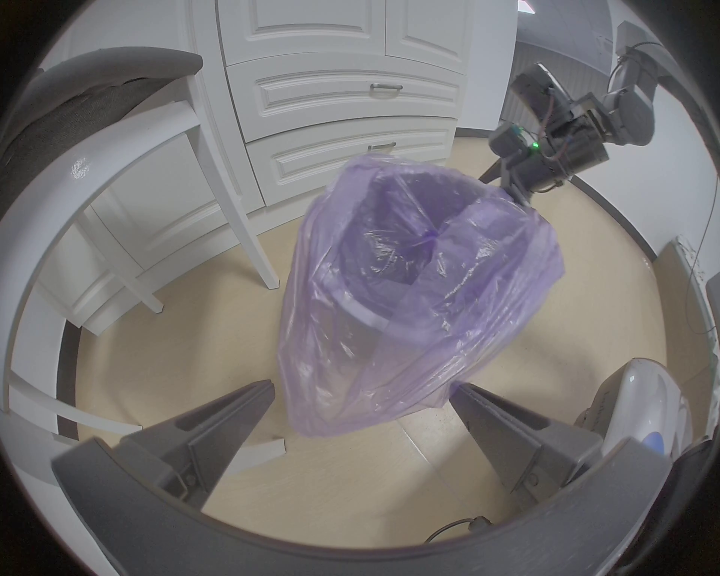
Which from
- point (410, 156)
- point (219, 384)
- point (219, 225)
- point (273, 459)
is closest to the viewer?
point (273, 459)

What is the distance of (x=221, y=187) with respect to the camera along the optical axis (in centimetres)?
22.5

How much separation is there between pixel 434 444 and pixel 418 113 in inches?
34.59

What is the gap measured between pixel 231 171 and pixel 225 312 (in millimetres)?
337

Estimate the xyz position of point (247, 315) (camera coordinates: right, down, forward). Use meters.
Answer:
(-0.250, 0.059, 0.392)

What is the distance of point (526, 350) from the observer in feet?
1.082

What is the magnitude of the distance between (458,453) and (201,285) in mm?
694

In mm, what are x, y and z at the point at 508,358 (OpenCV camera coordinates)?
(304, 143, 325)

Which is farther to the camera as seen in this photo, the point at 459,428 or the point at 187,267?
the point at 187,267

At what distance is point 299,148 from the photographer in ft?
1.395

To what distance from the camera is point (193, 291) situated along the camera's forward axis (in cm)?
43.1

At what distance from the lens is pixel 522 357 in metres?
0.322

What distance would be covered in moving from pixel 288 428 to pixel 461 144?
1900 millimetres

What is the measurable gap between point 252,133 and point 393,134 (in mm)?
430

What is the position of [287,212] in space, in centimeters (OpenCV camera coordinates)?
(-22.4, -23.4, 55.2)

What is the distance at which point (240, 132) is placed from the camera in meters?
0.318

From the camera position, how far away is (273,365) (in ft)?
1.088

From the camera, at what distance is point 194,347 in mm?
343

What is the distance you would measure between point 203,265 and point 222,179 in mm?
391

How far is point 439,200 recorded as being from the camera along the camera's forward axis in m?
0.234

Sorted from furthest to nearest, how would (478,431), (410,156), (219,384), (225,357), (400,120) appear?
(410,156) → (400,120) → (225,357) → (219,384) → (478,431)

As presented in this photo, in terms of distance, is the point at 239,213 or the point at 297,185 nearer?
the point at 239,213

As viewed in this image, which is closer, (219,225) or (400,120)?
(219,225)
